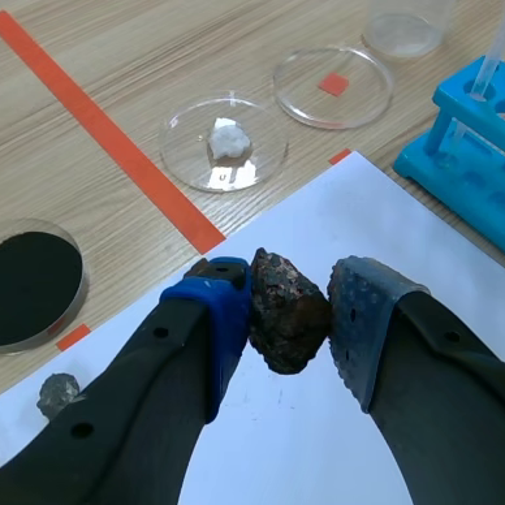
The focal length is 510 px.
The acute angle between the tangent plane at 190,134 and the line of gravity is 89 degrees.
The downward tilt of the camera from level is 57 degrees.
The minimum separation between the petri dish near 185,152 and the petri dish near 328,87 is 1.3 cm.
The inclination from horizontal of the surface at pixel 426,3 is 88 degrees.
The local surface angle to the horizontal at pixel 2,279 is 1 degree.
